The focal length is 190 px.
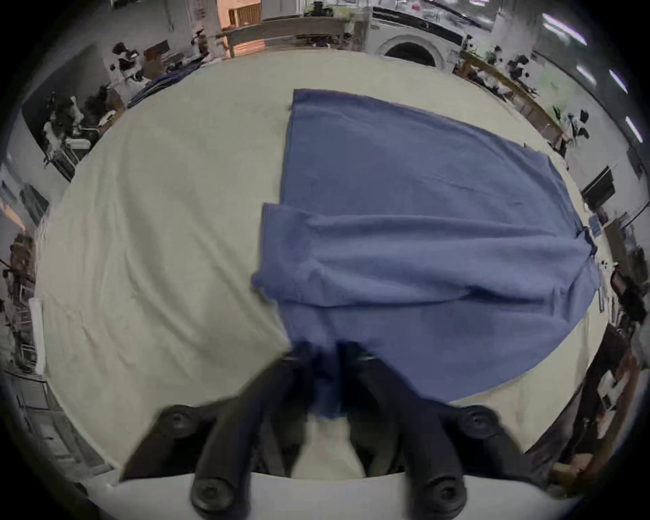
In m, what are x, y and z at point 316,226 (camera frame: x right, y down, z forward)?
(-0.006, -0.021, 0.118)

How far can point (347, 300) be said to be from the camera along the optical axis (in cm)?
10.9

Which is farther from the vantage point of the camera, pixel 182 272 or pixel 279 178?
pixel 279 178

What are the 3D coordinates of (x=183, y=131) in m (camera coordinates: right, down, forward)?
(-0.195, -0.179, 0.178)

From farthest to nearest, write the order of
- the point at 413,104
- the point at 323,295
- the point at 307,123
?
the point at 413,104 → the point at 307,123 → the point at 323,295

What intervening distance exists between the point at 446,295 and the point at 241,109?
12.24 inches

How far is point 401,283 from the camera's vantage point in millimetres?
116

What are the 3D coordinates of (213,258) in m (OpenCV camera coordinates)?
(-0.079, -0.002, 0.122)

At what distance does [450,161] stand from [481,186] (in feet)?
0.130

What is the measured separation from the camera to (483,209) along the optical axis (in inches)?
5.20

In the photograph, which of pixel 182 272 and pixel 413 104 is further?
pixel 413 104

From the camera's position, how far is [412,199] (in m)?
0.130

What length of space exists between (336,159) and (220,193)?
0.098 m

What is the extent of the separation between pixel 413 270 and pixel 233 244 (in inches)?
4.86

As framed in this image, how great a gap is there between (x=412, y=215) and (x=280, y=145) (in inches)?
5.37

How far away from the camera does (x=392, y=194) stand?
0.131m

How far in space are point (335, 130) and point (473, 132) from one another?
0.194 metres

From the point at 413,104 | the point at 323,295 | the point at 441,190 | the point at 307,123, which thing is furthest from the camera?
the point at 413,104

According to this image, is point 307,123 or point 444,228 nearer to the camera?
point 444,228

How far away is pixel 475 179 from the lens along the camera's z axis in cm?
14.1

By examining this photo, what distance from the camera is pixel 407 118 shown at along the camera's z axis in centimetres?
15.5

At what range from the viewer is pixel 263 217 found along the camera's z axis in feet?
0.427

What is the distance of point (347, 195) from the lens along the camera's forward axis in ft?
0.420
